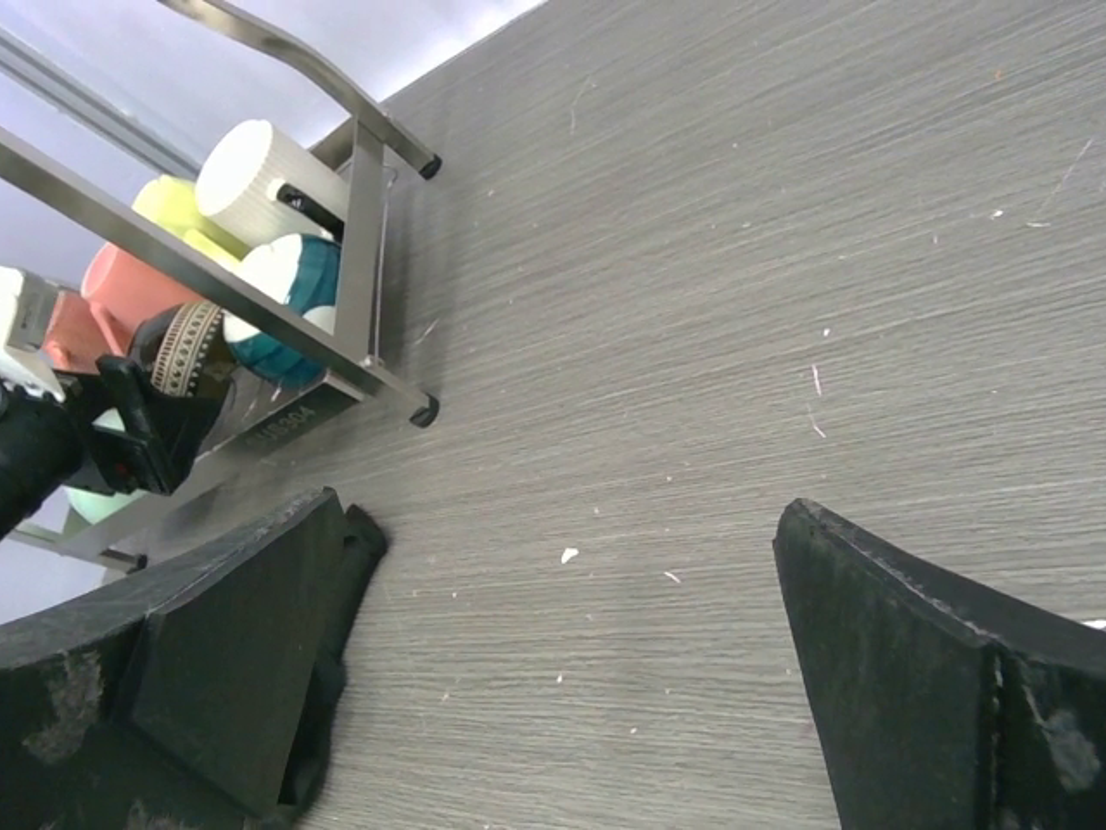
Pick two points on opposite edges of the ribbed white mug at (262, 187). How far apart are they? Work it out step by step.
Real size ≈ 11.2 cm
Edge pixels: (212, 150), (328, 237)
Size in pixels = sqrt((328 - 212)^2 + (237 - 150)^2) = 145 px
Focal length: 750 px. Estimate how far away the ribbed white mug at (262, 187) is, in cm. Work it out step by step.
Depth = focal length * real size / size in pixels = 750 * 11.2 / 145 = 57.9 cm
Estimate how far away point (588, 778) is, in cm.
33.5
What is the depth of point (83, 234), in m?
0.911
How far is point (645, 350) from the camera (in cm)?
42.0
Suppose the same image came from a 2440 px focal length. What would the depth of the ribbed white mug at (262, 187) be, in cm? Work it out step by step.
Depth = focal length * real size / size in pixels = 2440 * 11.2 / 145 = 188.5 cm
